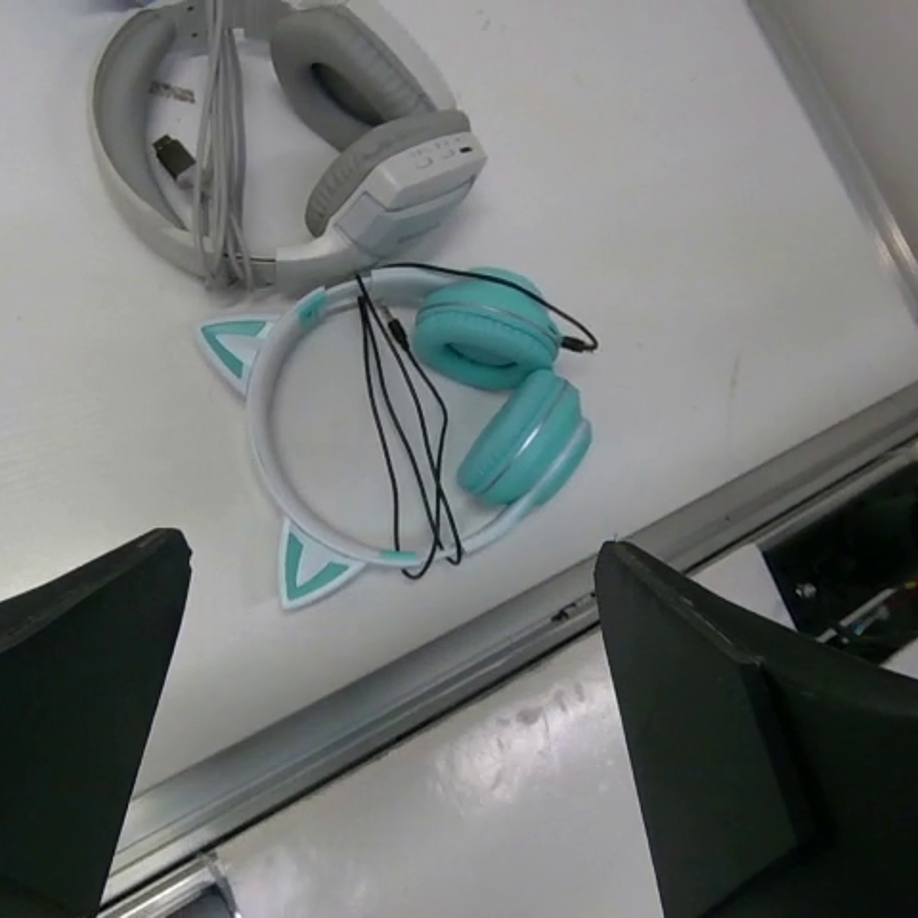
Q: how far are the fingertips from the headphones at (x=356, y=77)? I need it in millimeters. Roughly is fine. My estimate: 369 mm.
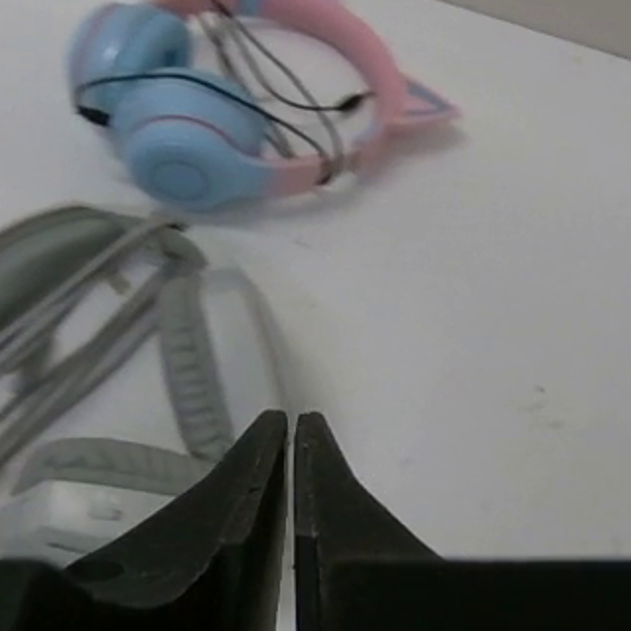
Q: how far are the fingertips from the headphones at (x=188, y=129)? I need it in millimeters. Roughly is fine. My estimate: 309 mm.
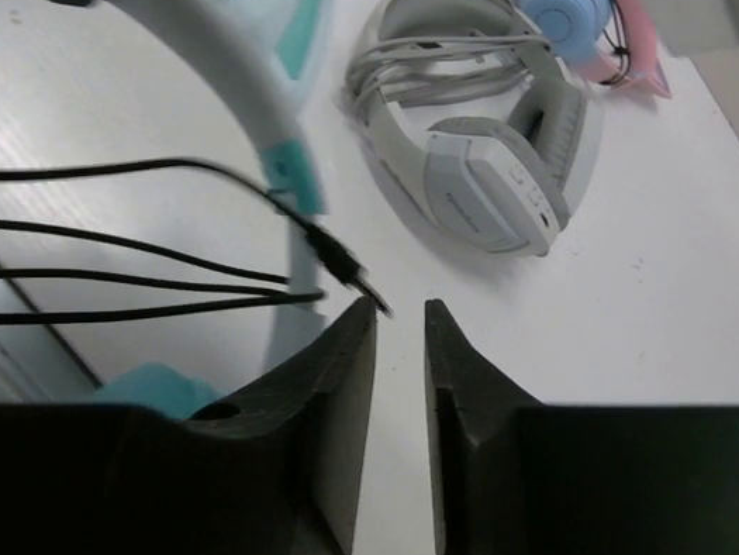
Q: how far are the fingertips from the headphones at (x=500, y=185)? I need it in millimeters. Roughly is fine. My estimate: 214 mm.
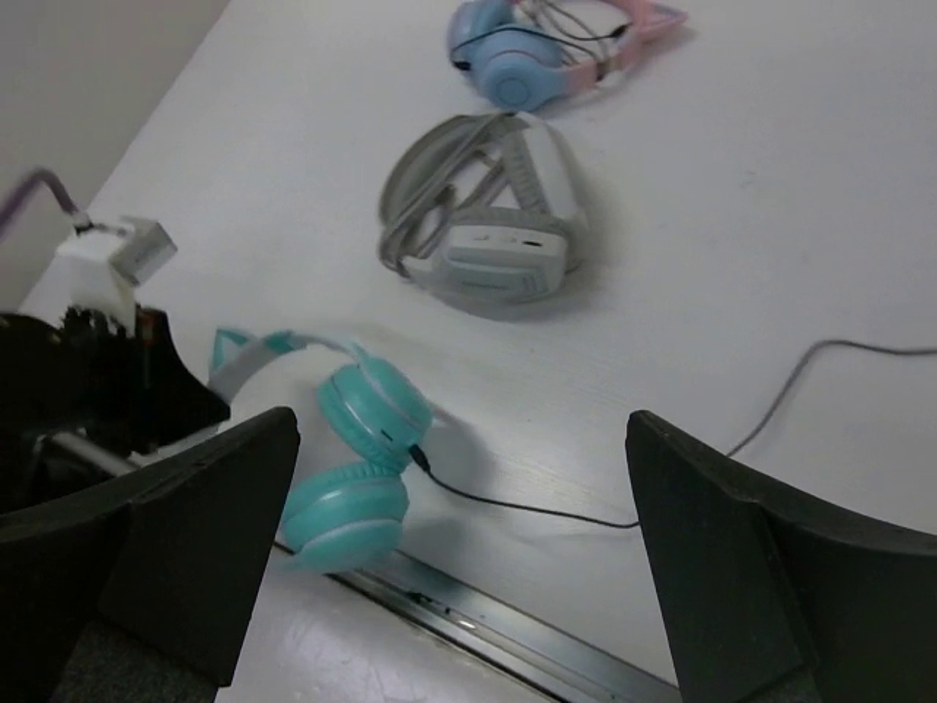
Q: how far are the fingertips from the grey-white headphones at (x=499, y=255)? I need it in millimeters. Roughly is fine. My estimate: 311 mm.
